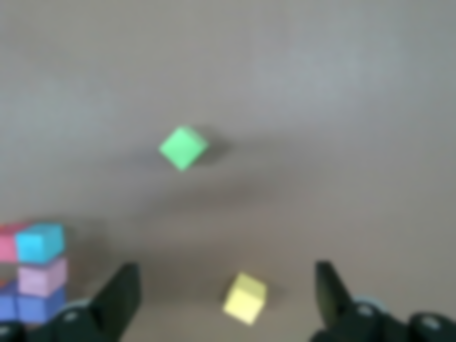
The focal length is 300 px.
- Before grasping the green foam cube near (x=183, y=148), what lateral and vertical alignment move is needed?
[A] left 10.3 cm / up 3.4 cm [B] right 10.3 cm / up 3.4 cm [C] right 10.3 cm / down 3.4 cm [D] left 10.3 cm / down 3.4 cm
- A
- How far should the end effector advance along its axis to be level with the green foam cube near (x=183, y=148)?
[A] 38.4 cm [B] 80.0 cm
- A
